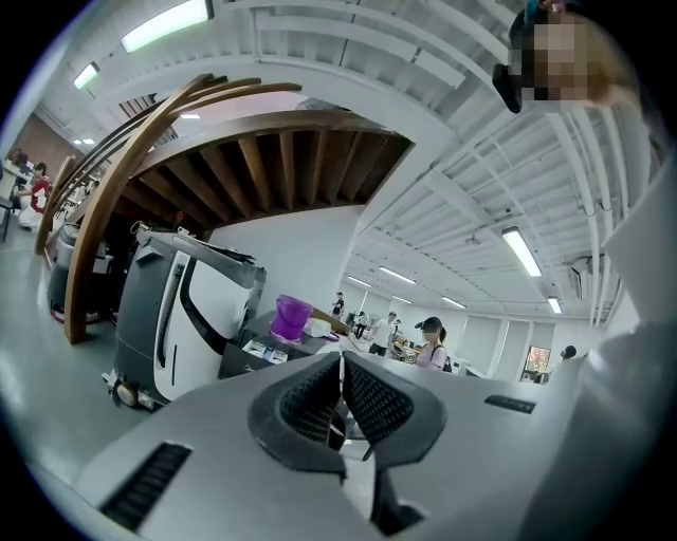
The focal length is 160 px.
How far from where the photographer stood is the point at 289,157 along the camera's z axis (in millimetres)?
1148

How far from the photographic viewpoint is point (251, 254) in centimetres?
184.4

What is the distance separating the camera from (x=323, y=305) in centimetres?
205.3

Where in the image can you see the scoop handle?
(342,373)

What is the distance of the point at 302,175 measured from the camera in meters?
1.456

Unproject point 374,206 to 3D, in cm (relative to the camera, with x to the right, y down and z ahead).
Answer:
(49.6, -88.4, 197.7)

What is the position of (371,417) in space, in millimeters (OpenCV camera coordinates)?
(18, 77, 66)

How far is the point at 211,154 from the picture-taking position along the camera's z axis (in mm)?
810

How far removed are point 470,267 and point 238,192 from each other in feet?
13.266

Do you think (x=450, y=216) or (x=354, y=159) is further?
(x=450, y=216)

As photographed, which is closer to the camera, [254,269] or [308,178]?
[254,269]

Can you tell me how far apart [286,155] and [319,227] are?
1061mm

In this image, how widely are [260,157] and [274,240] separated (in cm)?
100.5

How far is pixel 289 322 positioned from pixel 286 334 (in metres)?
0.053

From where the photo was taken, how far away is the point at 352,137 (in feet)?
3.355

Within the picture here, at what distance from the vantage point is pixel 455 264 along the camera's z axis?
9.543 feet

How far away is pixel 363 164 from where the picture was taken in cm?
141.9

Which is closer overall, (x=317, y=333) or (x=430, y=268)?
(x=317, y=333)
